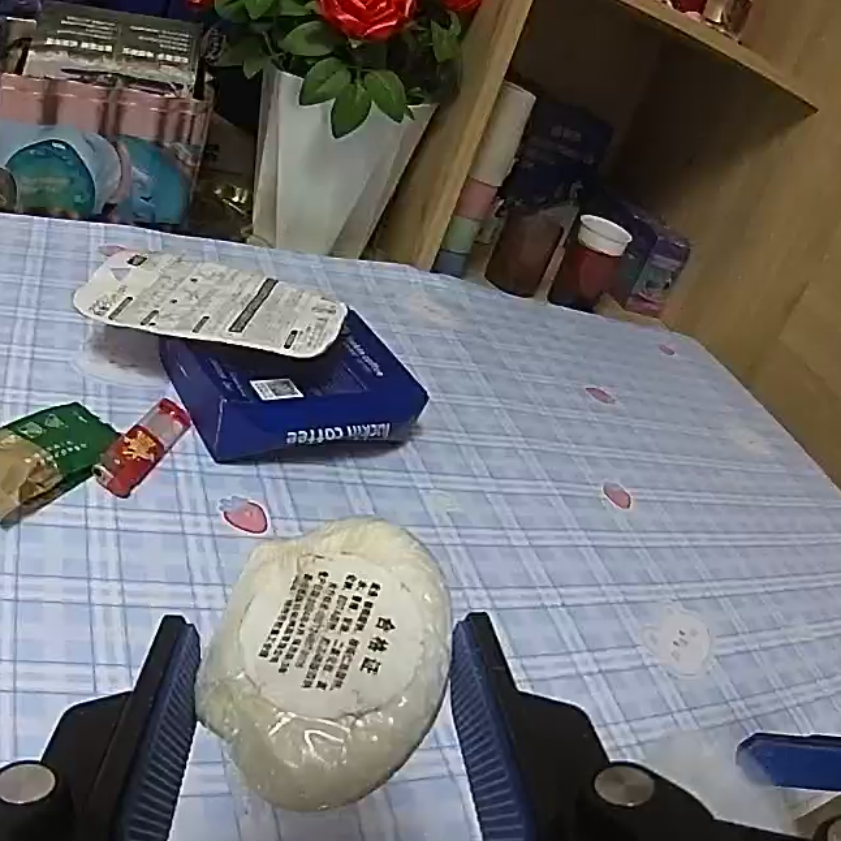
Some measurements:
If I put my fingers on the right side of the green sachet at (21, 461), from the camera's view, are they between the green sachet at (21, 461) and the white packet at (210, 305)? yes
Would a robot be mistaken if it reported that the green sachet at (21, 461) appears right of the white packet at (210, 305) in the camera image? yes
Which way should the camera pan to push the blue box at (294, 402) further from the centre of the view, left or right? right
